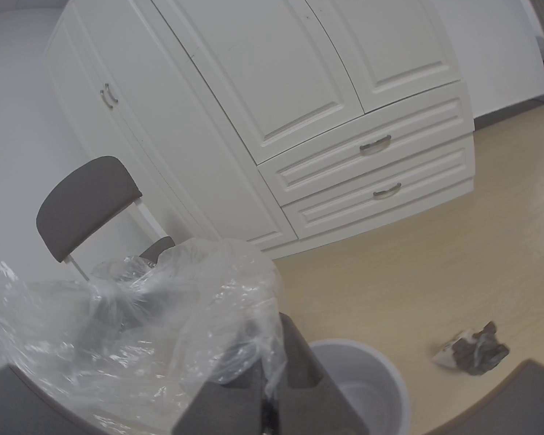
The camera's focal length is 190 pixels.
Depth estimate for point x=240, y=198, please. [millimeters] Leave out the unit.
748

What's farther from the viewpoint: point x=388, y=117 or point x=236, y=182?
point x=236, y=182

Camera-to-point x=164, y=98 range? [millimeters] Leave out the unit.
559

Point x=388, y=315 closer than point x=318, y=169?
Yes.

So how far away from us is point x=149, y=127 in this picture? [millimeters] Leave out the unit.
626

